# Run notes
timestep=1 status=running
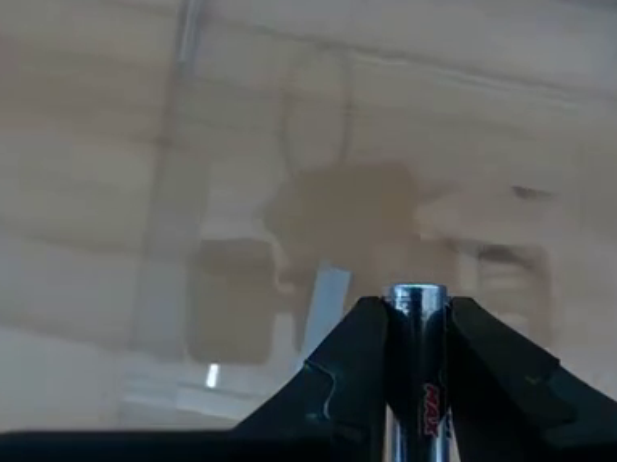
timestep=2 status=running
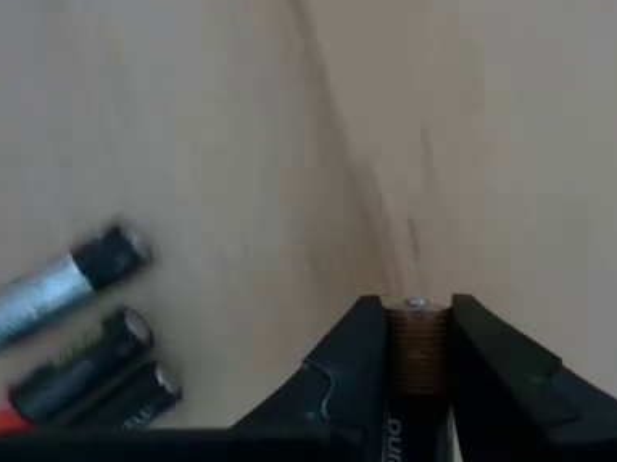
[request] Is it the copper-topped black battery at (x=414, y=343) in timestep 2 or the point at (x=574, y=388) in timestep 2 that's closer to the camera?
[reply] The point at (x=574, y=388) in timestep 2.
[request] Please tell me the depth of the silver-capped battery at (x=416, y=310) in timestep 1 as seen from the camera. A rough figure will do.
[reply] Approximately 89 mm.
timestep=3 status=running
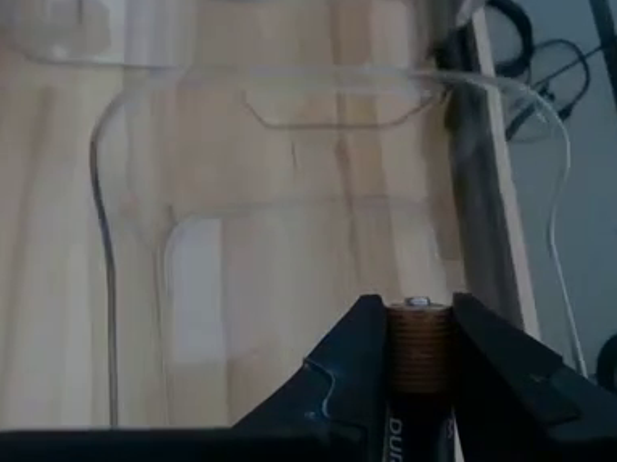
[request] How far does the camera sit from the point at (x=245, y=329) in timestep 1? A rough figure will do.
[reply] Approximately 154 mm.
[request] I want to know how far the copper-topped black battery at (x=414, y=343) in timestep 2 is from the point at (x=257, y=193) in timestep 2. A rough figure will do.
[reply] Approximately 75 mm.
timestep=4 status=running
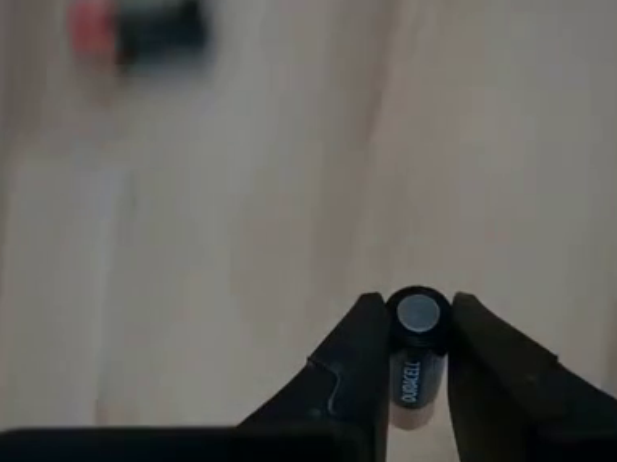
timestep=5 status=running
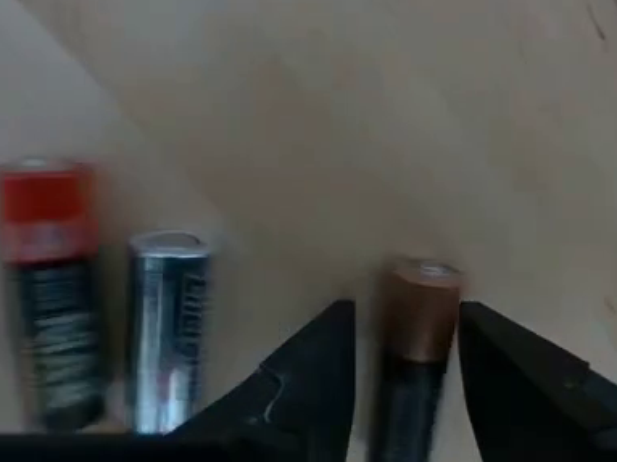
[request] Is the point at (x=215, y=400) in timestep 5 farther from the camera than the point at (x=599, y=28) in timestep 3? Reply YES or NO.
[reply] NO.
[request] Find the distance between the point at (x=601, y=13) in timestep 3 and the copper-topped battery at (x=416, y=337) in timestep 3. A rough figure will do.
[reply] Approximately 1808 mm.
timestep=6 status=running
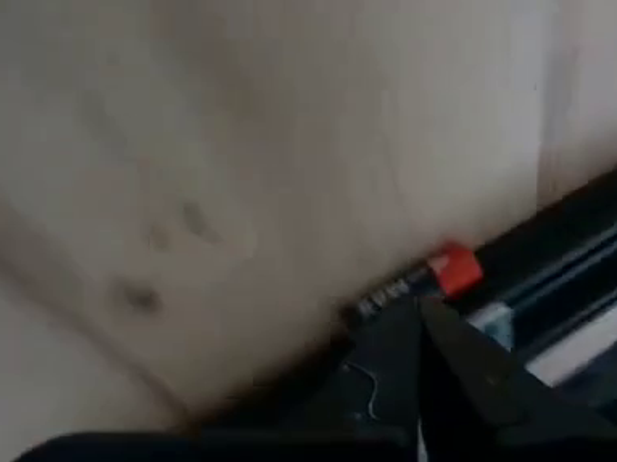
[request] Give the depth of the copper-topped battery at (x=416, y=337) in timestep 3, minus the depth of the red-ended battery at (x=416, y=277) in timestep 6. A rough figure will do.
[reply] -83 mm.
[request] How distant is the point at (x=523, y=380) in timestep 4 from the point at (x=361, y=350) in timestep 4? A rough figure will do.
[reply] Approximately 23 mm.
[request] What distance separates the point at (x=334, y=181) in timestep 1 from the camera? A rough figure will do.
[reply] Approximately 150 mm.
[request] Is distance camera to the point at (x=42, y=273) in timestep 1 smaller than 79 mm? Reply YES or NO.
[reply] NO.
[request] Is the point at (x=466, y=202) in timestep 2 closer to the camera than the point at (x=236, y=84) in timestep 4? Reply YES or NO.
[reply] YES.
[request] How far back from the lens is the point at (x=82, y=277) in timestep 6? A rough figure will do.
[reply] Approximately 125 mm.
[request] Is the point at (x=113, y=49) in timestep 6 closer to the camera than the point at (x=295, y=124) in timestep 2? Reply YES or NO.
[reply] YES.
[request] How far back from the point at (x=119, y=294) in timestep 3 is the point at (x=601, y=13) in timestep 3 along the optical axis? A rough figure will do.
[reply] Approximately 1261 mm.
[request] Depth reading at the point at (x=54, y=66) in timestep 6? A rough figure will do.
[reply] Approximately 95 mm.
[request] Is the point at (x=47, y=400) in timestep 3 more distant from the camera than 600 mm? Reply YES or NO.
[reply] NO.
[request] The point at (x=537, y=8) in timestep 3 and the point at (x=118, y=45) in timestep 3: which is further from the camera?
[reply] The point at (x=537, y=8) in timestep 3.
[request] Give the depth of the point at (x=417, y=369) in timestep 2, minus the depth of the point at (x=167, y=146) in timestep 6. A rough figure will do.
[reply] -24 mm.
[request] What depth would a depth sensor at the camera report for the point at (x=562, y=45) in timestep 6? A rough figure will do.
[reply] Approximately 140 mm.
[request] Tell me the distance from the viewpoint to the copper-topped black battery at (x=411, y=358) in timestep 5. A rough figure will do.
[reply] Approximately 103 mm.
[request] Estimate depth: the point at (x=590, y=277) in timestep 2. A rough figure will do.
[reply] Approximately 142 mm.
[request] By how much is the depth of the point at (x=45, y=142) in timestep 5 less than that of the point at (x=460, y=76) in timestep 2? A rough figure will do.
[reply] 49 mm.
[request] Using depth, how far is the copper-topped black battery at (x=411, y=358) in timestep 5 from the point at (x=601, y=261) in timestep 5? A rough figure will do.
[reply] Approximately 47 mm.
